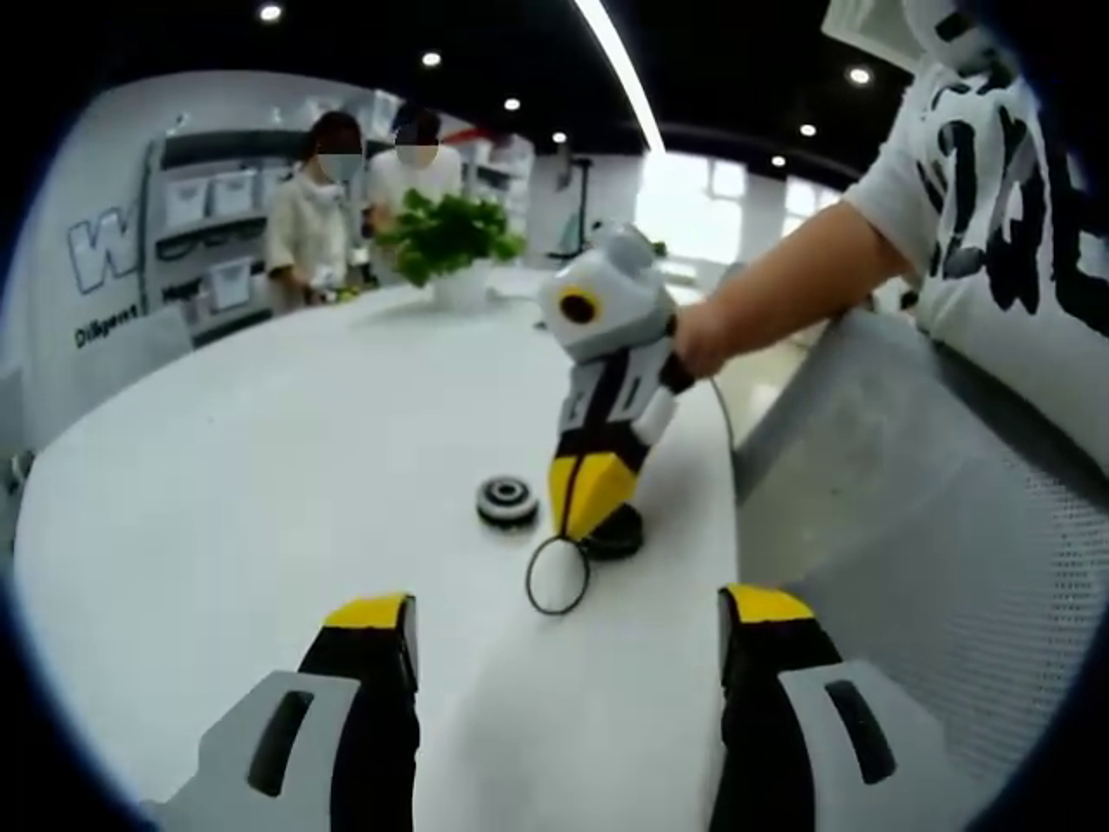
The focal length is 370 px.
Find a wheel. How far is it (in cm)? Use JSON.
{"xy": [506, 500], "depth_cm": 23.7}
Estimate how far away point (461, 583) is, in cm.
19.7
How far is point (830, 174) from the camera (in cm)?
296.3
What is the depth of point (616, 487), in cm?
19.3
